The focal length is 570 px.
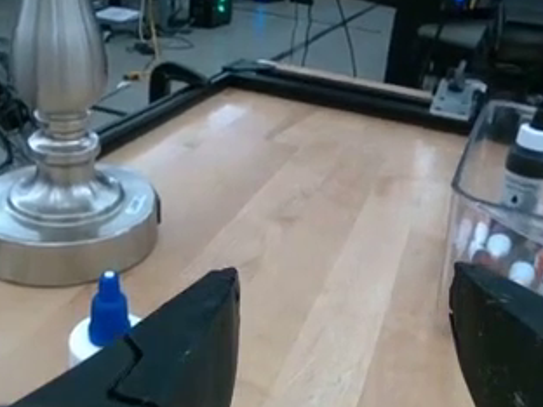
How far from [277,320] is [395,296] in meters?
0.09

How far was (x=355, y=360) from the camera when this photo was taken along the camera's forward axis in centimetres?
34.0

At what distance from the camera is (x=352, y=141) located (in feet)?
2.16

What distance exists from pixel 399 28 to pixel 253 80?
45.8 cm

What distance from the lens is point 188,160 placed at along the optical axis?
1.873 feet

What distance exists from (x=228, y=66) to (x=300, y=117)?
0.16 meters

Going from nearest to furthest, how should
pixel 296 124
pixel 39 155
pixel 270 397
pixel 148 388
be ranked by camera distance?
pixel 148 388 → pixel 270 397 → pixel 39 155 → pixel 296 124

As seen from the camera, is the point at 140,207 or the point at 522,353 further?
the point at 140,207

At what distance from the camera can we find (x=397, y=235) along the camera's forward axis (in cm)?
47.6

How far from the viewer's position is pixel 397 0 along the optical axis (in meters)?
1.08

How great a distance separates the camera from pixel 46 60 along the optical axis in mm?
341

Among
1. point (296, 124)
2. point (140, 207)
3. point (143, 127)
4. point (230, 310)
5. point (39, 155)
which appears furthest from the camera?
point (296, 124)

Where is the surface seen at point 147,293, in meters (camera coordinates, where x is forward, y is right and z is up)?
(0.379, -0.082, -0.059)

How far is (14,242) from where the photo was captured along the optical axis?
1.196 ft

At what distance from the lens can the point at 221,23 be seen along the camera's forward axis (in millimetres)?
5173

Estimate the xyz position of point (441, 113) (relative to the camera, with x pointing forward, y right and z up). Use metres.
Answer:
(0.723, 0.221, 0.117)

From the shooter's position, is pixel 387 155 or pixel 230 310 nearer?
pixel 230 310

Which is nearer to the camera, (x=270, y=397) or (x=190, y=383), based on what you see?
(x=190, y=383)

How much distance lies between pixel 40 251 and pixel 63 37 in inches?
5.32

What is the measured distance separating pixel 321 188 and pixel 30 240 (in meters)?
0.27

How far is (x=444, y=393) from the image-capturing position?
1.055ft

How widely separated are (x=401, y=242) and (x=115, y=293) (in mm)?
321

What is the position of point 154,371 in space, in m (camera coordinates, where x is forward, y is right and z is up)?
(0.066, -0.014, -0.019)
